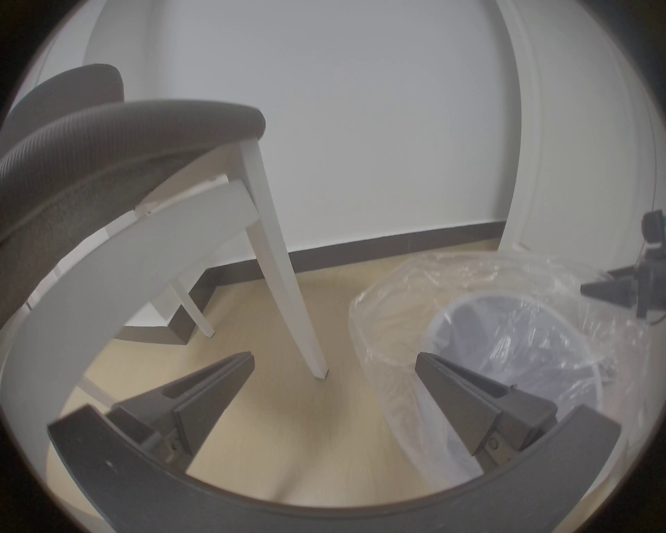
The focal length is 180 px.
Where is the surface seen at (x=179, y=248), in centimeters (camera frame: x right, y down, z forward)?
(-8.7, -1.0, 8.2)

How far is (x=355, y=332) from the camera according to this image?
43.7cm

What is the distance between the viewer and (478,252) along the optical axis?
2.047 feet

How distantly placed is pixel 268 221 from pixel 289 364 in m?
0.355

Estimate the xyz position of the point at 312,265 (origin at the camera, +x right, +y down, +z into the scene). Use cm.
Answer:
(-7.7, -0.5, 66.6)

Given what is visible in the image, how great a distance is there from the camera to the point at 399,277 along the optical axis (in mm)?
578

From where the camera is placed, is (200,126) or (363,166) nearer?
(200,126)

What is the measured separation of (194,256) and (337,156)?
1.646ft

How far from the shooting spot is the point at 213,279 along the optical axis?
640 mm

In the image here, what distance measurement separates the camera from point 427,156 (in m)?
0.484

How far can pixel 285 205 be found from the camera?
1.756 feet

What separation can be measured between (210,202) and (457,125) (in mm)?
731

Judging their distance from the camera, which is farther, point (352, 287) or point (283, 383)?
point (352, 287)

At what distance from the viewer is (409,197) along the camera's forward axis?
0.562 meters

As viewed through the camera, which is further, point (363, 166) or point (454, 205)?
point (454, 205)

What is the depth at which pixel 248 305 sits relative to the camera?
0.564 metres

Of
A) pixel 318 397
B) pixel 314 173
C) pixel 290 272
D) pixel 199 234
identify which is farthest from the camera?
pixel 314 173

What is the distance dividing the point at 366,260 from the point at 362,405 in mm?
494

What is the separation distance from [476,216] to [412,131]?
1.498 ft

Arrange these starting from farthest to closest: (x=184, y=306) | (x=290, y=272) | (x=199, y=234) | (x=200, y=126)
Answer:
(x=184, y=306), (x=290, y=272), (x=199, y=234), (x=200, y=126)

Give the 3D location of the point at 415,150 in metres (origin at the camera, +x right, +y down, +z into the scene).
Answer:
(0.260, -0.368, 0.472)

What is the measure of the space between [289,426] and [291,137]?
2.254ft

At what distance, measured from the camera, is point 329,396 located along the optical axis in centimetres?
31.2
